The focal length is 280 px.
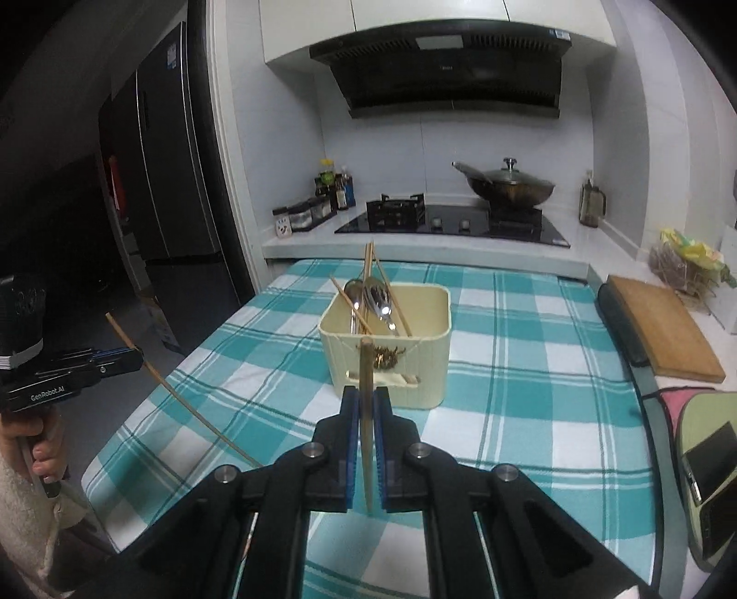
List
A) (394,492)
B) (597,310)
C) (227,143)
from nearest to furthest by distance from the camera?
(394,492), (597,310), (227,143)

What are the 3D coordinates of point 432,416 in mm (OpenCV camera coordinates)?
(93, 132, 360)

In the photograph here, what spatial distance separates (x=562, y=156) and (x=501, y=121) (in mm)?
301

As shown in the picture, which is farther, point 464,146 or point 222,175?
point 464,146

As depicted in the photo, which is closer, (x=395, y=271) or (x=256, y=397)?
(x=256, y=397)

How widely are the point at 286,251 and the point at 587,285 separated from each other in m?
0.921

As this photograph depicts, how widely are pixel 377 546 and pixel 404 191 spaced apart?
131.2cm

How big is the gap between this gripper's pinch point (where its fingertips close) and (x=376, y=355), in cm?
20.0

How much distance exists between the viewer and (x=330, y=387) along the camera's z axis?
1.413ft

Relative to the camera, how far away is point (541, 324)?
1.577 ft

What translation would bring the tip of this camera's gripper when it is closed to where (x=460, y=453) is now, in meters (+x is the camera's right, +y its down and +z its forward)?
(0.117, 0.129, 0.175)

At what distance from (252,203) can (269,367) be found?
651mm

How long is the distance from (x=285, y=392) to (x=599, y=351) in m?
0.569

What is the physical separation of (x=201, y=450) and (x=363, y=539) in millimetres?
267

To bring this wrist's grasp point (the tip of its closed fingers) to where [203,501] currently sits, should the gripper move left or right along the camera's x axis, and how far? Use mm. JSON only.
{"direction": "left", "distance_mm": 42}

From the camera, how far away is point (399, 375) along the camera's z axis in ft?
1.130

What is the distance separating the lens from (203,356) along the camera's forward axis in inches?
20.88

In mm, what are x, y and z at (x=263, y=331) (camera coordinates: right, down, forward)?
(-217, 28, 583)

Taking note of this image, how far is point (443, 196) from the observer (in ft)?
3.802

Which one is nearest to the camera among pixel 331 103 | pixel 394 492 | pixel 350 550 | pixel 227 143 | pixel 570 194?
pixel 394 492

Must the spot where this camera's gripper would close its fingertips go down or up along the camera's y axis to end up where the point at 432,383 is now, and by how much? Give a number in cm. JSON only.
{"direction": "down", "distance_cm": 4.4}

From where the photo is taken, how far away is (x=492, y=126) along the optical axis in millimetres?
895

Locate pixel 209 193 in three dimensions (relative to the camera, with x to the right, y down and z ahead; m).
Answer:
(-0.532, -0.431, 0.799)

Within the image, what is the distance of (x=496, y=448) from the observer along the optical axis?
0.299m

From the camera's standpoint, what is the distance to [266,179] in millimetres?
903

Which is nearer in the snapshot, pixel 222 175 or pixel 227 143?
pixel 227 143

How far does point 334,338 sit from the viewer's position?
0.333 meters
